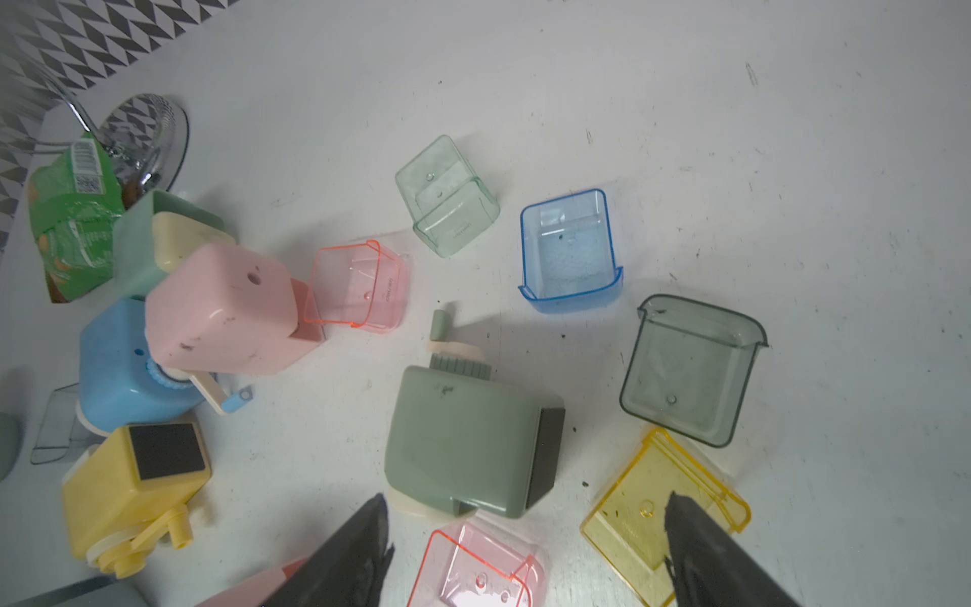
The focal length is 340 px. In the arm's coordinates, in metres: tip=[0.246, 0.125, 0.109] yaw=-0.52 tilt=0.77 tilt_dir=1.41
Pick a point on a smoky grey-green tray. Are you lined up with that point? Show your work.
Smoky grey-green tray: pixel (688, 366)
Where the gripper would land, going straight down: (570, 457)
Gap right in the picture: about 0.062 m
Gap up in the picture: about 0.045 m
Picture right, in the arm's axes = (cos(yaw), sin(yaw)) = (cos(-0.52), sin(-0.52)) = (0.868, -0.497)
Picture up, in the arm's axes = (-sin(yaw), cos(yaw)) = (0.497, 0.868)
Move = gap right * picture right + gap up * picture up = 0.062 * (0.868, -0.497) + 0.045 * (0.497, 0.868) = (0.076, 0.008) m
Goal = tip + move = (0.246, 0.125) + (0.076, 0.008) = (0.322, 0.133) m
Length of the move = sqrt(0.076^2 + 0.008^2) = 0.076 m
Lined up (within 0.02 m)? 0.076 >= 0.02, so no
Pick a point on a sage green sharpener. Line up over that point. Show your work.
Sage green sharpener: pixel (462, 440)
Where the gripper would land, going straight down: (570, 457)
Gap right in the picture: about -0.040 m
Gap up in the picture: about 0.011 m
Picture right, in the arm's axes = (cos(yaw), sin(yaw)) = (cos(-0.52), sin(-0.52)) = (0.868, -0.497)
Picture up, in the arm's axes = (-sin(yaw), cos(yaw)) = (0.497, 0.868)
Move = gap right * picture right + gap up * picture up = -0.040 * (0.868, -0.497) + 0.011 * (0.497, 0.868) = (-0.029, 0.029) m
Goal = tip + move = (0.246, 0.125) + (-0.029, 0.029) = (0.217, 0.154) m
Length of the move = sqrt((-0.029)^2 + 0.029^2) = 0.041 m
Lined up before the move (within 0.02 m)? 0.041 >= 0.02, so no
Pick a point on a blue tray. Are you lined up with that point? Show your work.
Blue tray: pixel (570, 253)
Where the gripper would land, going straight down: (570, 457)
Gap right in the picture: about 0.004 m
Gap up in the picture: about 0.112 m
Picture right, in the arm's axes = (cos(yaw), sin(yaw)) = (cos(-0.52), sin(-0.52)) = (0.868, -0.497)
Picture up, in the arm's axes = (-sin(yaw), cos(yaw)) = (0.497, 0.868)
Move = gap right * picture right + gap up * picture up = 0.004 * (0.868, -0.497) + 0.112 * (0.497, 0.868) = (0.059, 0.095) m
Goal = tip + move = (0.246, 0.125) + (0.059, 0.095) = (0.305, 0.220) m
Length of the move = sqrt(0.059^2 + 0.095^2) = 0.112 m
Lined up (within 0.02 m)? 0.112 >= 0.02, so no
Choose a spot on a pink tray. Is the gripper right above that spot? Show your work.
Pink tray: pixel (476, 570)
Where the gripper would land, going straight down: (570, 457)
Gap right in the picture: about -0.055 m
Gap up in the picture: about -0.058 m
Picture right, in the arm's axes = (cos(yaw), sin(yaw)) = (cos(-0.52), sin(-0.52)) = (0.868, -0.497)
Picture up, in the arm's axes = (-sin(yaw), cos(yaw)) = (0.497, 0.868)
Move = gap right * picture right + gap up * picture up = -0.055 * (0.868, -0.497) + (-0.058) * (0.497, 0.868) = (-0.077, -0.023) m
Goal = tip + move = (0.246, 0.125) + (-0.077, -0.023) = (0.169, 0.102) m
Length of the move = sqrt((-0.077)^2 + (-0.023)^2) = 0.080 m
Lined up (within 0.02 m)? 0.080 >= 0.02, so no
